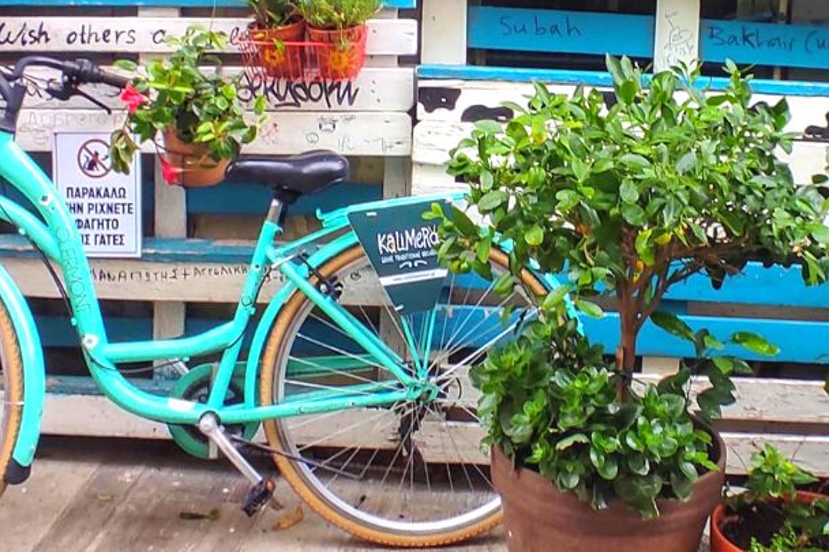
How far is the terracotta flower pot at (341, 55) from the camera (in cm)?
343.6
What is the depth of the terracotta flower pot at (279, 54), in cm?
345.5
